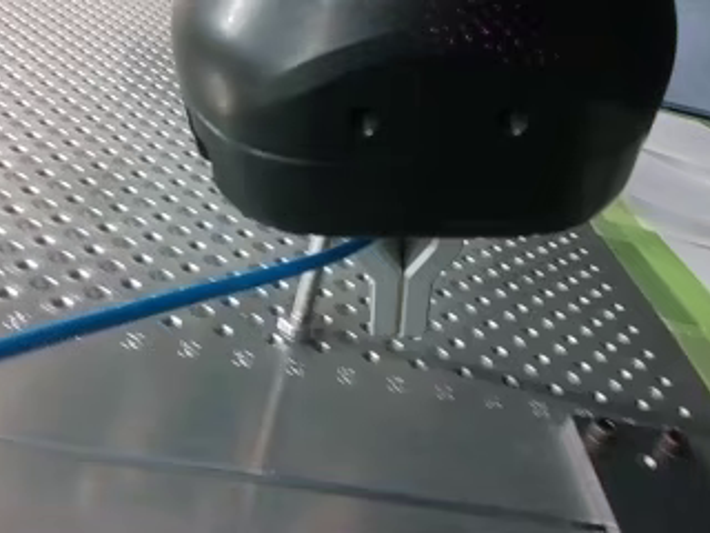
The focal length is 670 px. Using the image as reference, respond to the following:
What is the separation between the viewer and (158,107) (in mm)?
440

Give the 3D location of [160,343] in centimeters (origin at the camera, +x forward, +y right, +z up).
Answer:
(24.6, -7.1, -2.8)

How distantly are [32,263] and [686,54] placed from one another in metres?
1.03

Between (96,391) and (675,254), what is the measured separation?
37.4cm

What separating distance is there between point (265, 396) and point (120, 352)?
5.3 centimetres

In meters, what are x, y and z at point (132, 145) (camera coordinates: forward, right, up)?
(0.382, -0.126, 0.068)

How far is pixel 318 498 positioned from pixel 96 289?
0.408 feet

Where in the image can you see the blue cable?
[94, 323]

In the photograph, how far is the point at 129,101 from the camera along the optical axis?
43.7 cm

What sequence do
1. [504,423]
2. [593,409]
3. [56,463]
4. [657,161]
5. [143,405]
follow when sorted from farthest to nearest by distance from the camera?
[657,161], [593,409], [504,423], [143,405], [56,463]

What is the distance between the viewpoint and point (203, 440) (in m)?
0.21

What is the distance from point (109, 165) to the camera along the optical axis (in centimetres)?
35.4

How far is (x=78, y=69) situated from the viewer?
0.46 meters

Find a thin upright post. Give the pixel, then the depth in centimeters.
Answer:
[302, 300], 26.3 centimeters

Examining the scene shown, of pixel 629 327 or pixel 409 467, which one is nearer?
pixel 409 467

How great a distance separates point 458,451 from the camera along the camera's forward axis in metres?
0.24

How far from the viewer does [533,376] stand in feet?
0.94

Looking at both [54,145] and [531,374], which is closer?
[531,374]

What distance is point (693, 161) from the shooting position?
2.376ft
